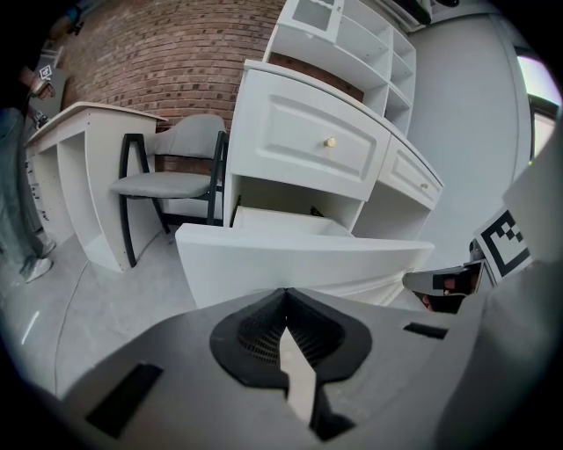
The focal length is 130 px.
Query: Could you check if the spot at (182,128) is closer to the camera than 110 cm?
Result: Yes.
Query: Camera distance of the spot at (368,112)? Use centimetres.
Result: 23.1
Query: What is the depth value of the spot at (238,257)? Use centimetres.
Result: 9.5
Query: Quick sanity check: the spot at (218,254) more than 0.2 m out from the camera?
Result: No.
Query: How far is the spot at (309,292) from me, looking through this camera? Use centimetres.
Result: 9.9
